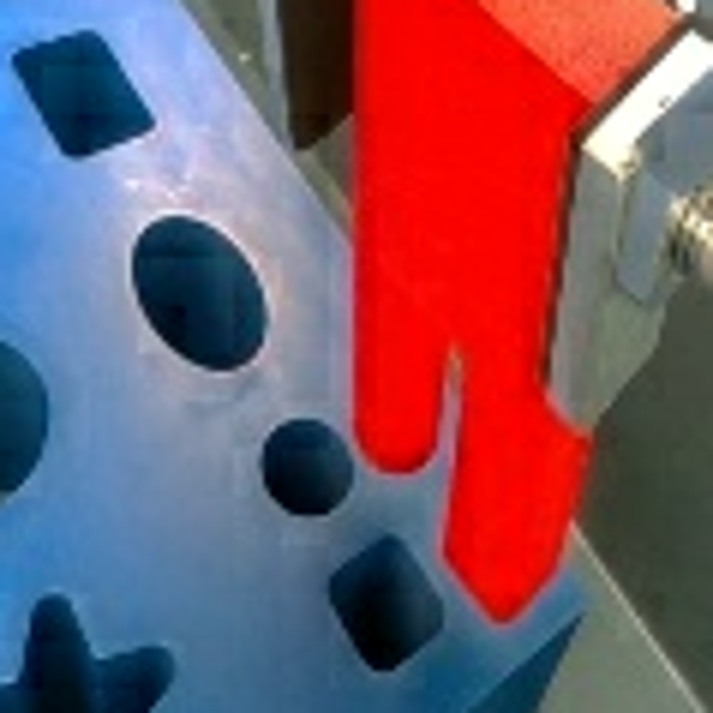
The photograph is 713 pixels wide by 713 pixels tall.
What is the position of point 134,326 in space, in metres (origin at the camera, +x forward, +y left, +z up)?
(0.243, 0.056, 0.006)

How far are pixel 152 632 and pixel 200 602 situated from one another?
1.1cm

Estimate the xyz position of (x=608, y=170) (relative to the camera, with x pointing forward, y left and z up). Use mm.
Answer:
(105, -29, 16)

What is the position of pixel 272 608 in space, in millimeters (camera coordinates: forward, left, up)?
(208, 18, -42)

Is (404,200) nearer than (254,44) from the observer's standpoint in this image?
Yes

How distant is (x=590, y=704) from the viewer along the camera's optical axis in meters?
0.262

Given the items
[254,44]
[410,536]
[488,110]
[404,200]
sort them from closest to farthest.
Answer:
[488,110]
[404,200]
[410,536]
[254,44]

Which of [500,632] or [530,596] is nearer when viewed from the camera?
[530,596]

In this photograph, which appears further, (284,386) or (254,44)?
(254,44)

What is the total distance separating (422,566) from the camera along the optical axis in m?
0.218

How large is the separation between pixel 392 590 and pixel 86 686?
0.073 meters

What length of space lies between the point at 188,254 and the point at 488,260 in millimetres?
150

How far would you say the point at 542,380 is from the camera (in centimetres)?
14.2

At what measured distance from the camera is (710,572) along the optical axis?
262 millimetres

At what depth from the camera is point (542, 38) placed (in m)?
0.117

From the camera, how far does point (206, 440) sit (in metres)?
0.228

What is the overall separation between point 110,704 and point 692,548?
0.163m

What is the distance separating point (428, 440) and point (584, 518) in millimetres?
114

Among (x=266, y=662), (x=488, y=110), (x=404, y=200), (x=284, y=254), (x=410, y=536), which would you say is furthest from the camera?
(x=284, y=254)

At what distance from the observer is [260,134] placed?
290 millimetres

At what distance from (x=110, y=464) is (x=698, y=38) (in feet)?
0.511

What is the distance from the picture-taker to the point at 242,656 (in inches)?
7.92

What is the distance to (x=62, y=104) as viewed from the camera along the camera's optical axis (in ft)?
1.026
